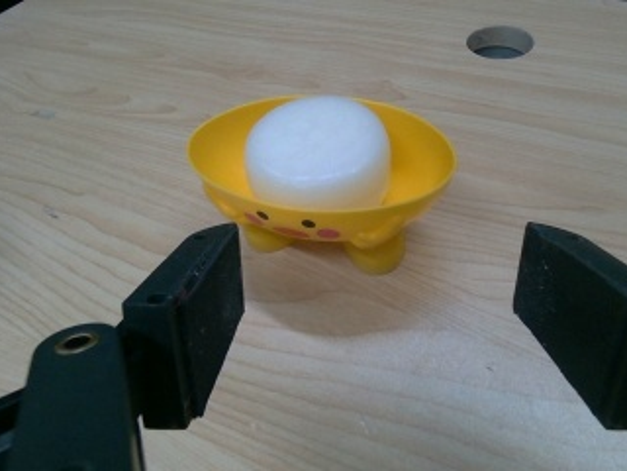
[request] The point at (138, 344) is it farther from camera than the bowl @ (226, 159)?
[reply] Nope.
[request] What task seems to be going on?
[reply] The gripper seems to be reaching for the yellow bowl or the white object in it.
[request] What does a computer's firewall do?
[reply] Filters network traffic
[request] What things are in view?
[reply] A yellow bowl with a face and feet, a rounded white object inside it, two black gripper jaws, and a tabletop with a round hole.
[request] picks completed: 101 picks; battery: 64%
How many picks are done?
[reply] 101 picks
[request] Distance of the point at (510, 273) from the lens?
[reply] 19.9 cm.
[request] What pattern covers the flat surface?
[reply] Woodgrain
